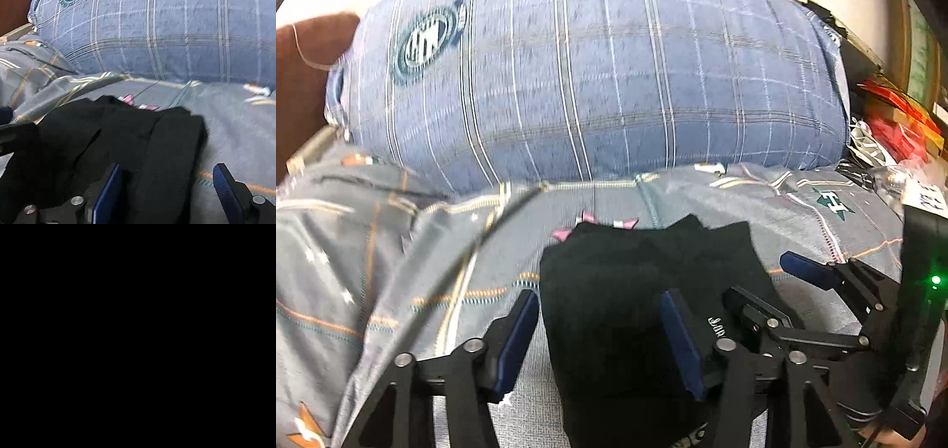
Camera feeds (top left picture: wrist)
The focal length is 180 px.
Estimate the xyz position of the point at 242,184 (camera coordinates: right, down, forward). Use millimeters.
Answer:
(56, 40, 78)

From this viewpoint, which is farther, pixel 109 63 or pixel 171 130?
pixel 109 63

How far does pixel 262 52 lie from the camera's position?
0.934ft

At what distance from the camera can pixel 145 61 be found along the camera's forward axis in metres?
0.400

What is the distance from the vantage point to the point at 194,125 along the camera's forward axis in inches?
5.76

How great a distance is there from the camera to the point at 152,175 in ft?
0.397

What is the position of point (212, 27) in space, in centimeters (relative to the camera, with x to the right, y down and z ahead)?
(14.9, -18.1, 31.3)

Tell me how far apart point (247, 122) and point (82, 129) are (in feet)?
0.681

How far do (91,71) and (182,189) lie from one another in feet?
1.419

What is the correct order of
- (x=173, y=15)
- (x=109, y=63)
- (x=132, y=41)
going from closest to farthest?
(x=173, y=15)
(x=132, y=41)
(x=109, y=63)

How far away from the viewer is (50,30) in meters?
0.472

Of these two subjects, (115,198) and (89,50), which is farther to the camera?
(89,50)

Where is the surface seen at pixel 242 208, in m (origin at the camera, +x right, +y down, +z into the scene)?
(0.047, 0.045, 0.061)

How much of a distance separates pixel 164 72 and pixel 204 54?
0.100m

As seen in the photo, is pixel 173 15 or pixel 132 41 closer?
pixel 173 15

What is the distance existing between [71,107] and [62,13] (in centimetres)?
41.2

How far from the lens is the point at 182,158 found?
126mm

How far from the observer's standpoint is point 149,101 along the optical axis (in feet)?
0.955

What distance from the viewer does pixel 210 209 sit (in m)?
0.125

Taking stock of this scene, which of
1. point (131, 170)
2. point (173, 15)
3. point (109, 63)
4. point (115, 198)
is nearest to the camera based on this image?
point (115, 198)

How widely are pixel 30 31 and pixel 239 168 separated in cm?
75.8

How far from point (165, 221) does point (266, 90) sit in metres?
0.353

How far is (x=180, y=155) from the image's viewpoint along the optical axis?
12.9 centimetres
